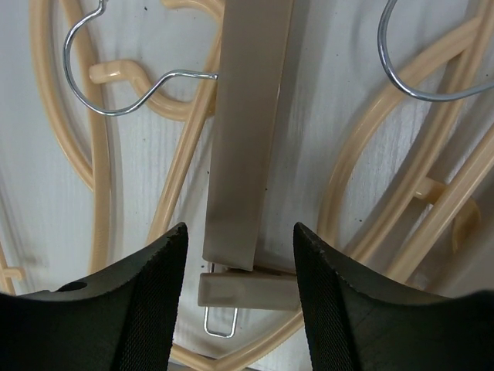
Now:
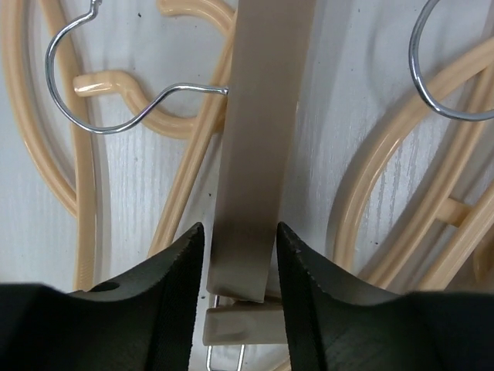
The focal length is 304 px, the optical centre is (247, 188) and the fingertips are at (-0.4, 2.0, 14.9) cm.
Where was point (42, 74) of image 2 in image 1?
[61, 64]
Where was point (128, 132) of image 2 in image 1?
[136, 115]
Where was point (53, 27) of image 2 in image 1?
[71, 22]
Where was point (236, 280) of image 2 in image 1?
[227, 251]
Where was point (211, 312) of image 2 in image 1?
[205, 276]
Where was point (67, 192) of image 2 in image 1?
[86, 170]
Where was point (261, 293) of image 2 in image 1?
[250, 262]
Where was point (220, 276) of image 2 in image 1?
[213, 247]
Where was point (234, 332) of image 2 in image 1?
[226, 296]
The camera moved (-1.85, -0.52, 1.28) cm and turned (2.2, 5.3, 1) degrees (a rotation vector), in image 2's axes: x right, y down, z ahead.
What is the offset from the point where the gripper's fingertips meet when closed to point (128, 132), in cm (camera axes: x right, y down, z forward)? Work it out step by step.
Match in image 1: (136, 115)
Lens distortion: small
Without the rotation = (136, 115) rotated by (-2.2, -5.3, -1) degrees = (103, 127)
Shift in x = 103 - 128 = -25 px
Pixels from centre = 103 - 247 = -144 px
Depth = (focal length * move right - pixels from centre * move ahead) / shift = (304 * (-1.85) - (-144) * 1.28) / (-25) = (-562.4 - (-184.32)) / (-25) = -378.08 / (-25) = 15.1 cm
Right of the camera = (x - centre x) * depth / focal length = (128 - 247) * 15.1 / 304 = -5.9 cm
Down from the camera = (y - centre y) * depth / focal length = (132 - 188) * 15.1 / 304 = -2.8 cm
From the fingertips = (right, down, depth) - fingertips = (-5.9, -2.8, 15.1) - (-0.4, 2.0, 14.9) = (-5.5, -4.8, 0.2) cm
If I closed now, would that point be between the fingertips? no
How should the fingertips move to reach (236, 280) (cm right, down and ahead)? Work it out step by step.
Match in image 1: (227, 251)
Lens distortion: small
Without the rotation = (227, 251) rotated by (-2.2, -5.3, -1) degrees = (199, 265)
Shift in x = 199 - 236 = -37 px
Pixels from centre = 199 - 247 = -48 px
Depth = (focal length * move right - pixels from centre * move ahead) / shift = (304 * (-1.85) - (-48) * 1.28) / (-37) = (-562.4 - (-61.44)) / (-37) = -500.96 / (-37) = 13.5 cm
Right of the camera = (x - centre x) * depth / focal length = (236 - 247) * 13.5 / 304 = -0.5 cm
Down from the camera = (y - centre y) * depth / focal length = (280 - 188) * 13.5 / 304 = 4.1 cm
From the fingertips = (right, down, depth) - fingertips = (-0.5, 4.1, 13.5) - (-0.4, 2.0, 14.9) = (-0.1, 2.1, -1.4) cm
If I closed now, would that point be between the fingertips? maybe
